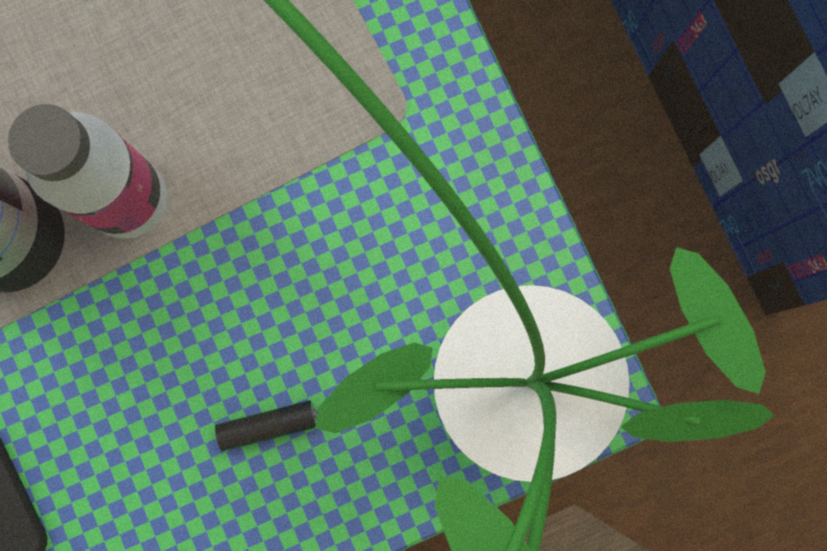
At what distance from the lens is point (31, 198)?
507 millimetres

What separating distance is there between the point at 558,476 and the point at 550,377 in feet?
0.161

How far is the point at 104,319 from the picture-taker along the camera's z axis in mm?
545

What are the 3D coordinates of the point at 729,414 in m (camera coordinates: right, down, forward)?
(0.124, 0.055, 0.411)

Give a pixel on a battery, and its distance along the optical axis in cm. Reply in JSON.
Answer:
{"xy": [265, 425], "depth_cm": 52.3}

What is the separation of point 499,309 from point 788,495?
3.038ft

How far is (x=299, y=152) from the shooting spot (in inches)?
21.80

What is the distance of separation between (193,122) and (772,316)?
0.926 metres

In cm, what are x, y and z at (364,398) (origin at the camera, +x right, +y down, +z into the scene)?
(-1.9, 4.8, 40.9)

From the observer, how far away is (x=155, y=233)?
1.800ft

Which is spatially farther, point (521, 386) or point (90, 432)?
point (90, 432)

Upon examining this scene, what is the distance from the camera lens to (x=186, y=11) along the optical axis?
0.564 m

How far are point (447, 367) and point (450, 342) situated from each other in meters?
0.011

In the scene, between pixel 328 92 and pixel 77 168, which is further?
pixel 328 92

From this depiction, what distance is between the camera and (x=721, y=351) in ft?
1.296

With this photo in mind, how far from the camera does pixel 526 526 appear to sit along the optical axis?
0.291 meters

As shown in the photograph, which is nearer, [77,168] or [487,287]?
[77,168]

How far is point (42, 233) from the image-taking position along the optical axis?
1.696 feet
